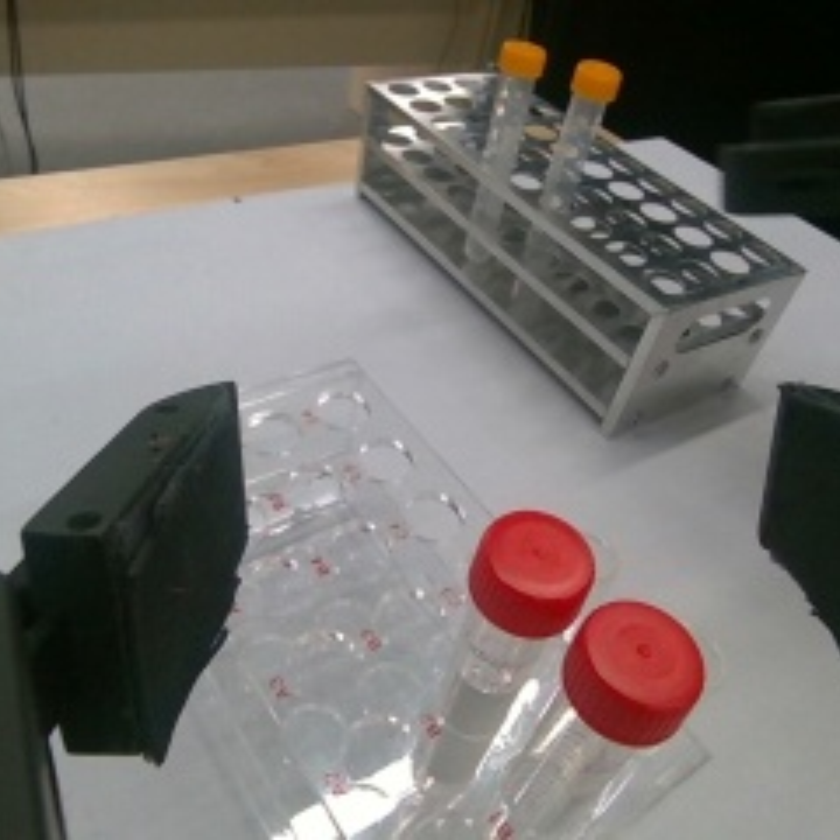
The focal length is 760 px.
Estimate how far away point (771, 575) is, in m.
0.31
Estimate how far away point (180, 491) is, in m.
0.08
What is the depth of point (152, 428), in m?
0.08
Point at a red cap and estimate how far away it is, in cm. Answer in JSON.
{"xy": [533, 561], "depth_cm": 13.0}
